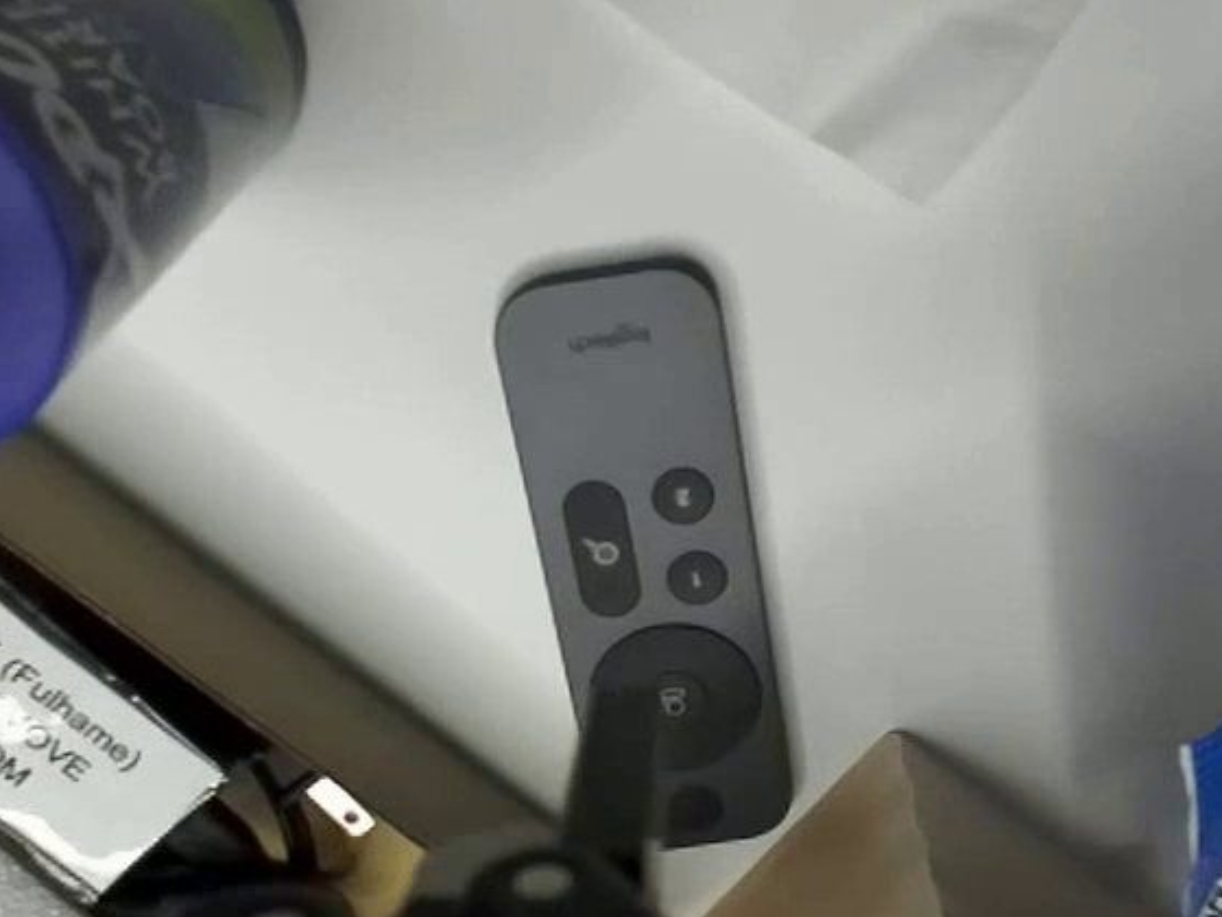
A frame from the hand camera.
the remote width estimate = 1.8 inches
the remote distance from lens = 12.9 inches
